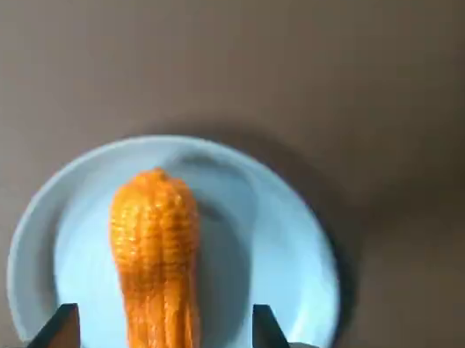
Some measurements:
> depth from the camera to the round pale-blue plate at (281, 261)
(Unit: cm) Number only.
19.2
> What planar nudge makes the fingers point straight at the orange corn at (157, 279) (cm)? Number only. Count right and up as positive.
-0.5, +1.3
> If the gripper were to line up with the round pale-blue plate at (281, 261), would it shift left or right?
right
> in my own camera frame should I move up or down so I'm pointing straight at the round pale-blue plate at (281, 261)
up
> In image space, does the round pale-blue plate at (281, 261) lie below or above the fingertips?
above
